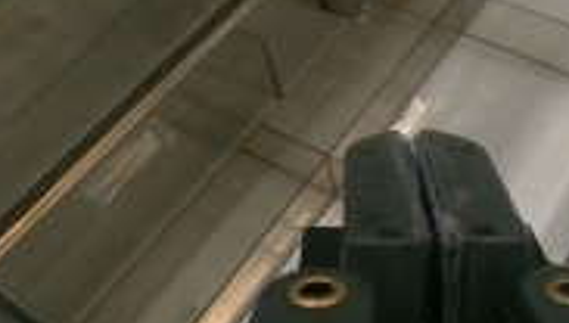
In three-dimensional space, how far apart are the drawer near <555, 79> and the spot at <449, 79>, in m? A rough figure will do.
0.03 metres.
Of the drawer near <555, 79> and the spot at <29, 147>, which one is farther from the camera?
The drawer near <555, 79>.
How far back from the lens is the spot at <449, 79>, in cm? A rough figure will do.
21 centimetres.
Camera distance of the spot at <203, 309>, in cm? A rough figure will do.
17 centimetres.
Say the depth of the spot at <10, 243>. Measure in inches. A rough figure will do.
5 inches.
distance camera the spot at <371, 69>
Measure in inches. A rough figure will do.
8 inches.
